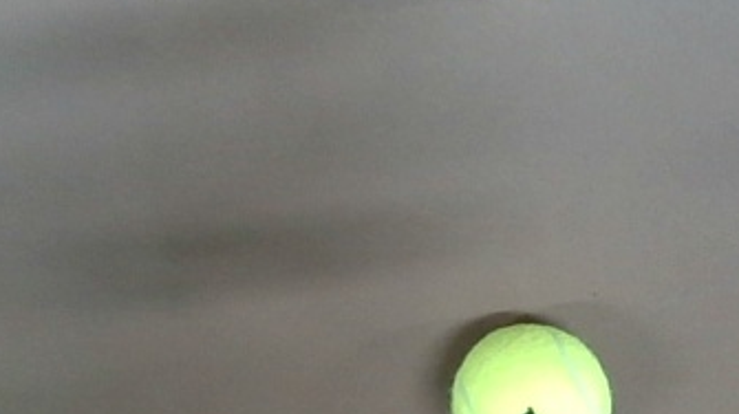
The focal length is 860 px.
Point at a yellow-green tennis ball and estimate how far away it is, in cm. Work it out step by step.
Position in the image: (534, 401)
Edge pixels: (453, 404), (612, 404)
Apparent span = 612 - 453 = 159 px
Real span ~ 6.7 cm
Depth = focal length * real span / apparent span = 860 * 6.7 / 159 = 36.2 cm
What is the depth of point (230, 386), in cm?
40.7
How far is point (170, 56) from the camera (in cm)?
36.6
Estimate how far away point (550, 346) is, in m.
0.360
